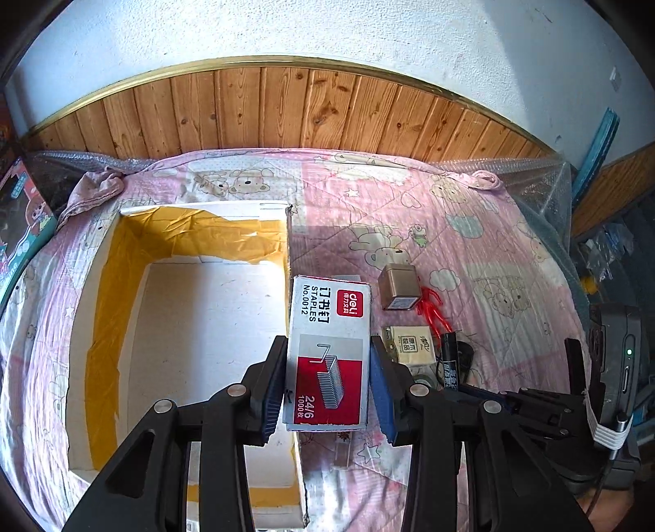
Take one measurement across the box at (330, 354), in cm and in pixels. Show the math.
True size: about 3.6 cm
Endpoints: (287, 352), (368, 356)
Size in the image = sqrt((368 - 287)^2 + (356 - 352)^2) = 81 px
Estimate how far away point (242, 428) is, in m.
0.064
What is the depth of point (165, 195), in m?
0.401
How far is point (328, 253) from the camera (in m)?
0.385
